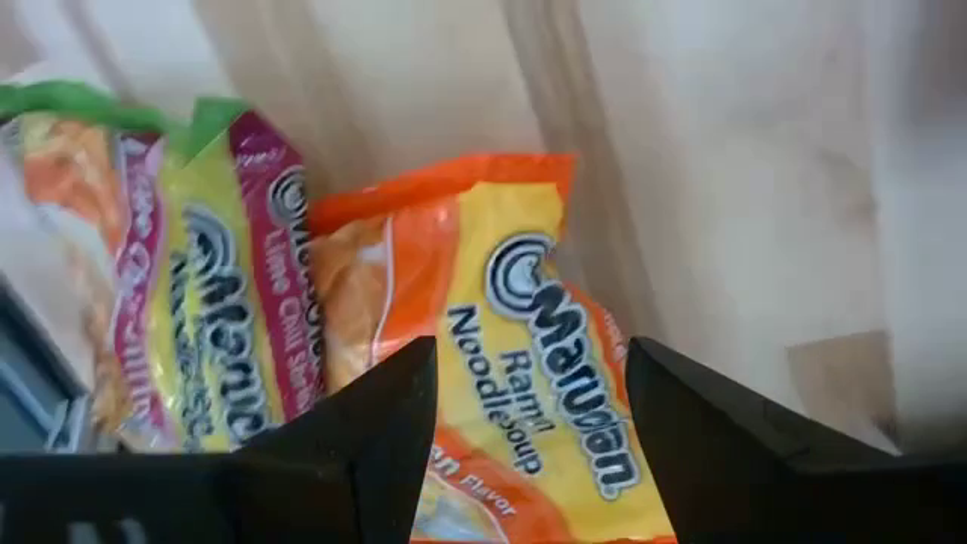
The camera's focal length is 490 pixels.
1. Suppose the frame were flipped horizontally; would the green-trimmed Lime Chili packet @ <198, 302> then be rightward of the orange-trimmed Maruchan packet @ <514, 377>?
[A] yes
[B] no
[A]
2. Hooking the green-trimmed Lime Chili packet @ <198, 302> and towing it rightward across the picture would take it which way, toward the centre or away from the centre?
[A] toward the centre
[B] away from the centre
[A]
